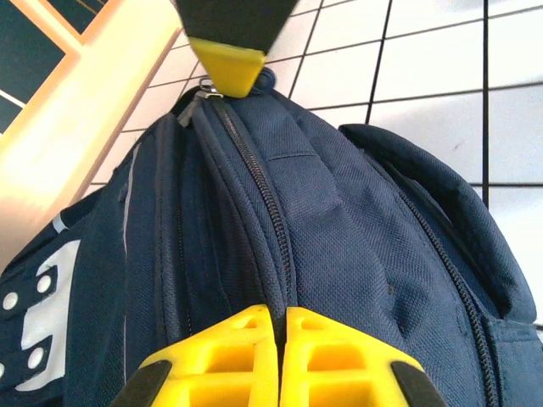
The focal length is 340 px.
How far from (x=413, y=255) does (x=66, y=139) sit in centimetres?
53.3

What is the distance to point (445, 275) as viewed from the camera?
139mm

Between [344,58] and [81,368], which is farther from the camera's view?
[344,58]

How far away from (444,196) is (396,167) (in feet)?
0.111

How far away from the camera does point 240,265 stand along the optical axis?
121mm

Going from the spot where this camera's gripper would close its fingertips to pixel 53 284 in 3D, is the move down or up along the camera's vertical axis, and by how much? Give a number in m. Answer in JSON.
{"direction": "down", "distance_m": 0.029}

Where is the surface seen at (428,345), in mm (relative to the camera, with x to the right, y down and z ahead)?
(55, 49, 116)

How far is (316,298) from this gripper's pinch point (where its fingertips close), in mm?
24

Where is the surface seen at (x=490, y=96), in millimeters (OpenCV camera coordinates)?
(192, -95, 289)

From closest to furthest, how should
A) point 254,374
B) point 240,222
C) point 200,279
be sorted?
point 254,374 < point 240,222 < point 200,279

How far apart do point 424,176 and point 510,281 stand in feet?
0.218

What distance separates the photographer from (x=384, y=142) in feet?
0.678

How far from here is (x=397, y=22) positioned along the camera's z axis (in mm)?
390

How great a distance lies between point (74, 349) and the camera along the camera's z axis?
20.4 centimetres

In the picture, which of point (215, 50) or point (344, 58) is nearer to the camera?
point (215, 50)

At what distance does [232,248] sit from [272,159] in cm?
4.5

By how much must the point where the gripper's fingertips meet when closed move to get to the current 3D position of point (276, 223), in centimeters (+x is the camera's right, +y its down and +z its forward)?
(0.1, -2.8, 2.7)

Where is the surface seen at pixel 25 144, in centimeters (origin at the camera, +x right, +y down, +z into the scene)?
(-33.8, -8.4, 46.0)

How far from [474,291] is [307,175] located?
0.091m

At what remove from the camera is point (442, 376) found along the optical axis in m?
0.111

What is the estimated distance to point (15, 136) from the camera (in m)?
0.450

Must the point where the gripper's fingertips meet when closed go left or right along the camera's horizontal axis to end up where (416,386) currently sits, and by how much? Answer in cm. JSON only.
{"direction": "right", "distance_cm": 2.4}

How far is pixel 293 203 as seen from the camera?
134 millimetres

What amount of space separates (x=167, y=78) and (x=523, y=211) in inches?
21.06

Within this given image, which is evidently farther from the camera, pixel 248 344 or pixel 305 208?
pixel 305 208

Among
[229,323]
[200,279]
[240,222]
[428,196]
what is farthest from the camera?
[428,196]

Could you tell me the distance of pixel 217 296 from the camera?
0.442ft
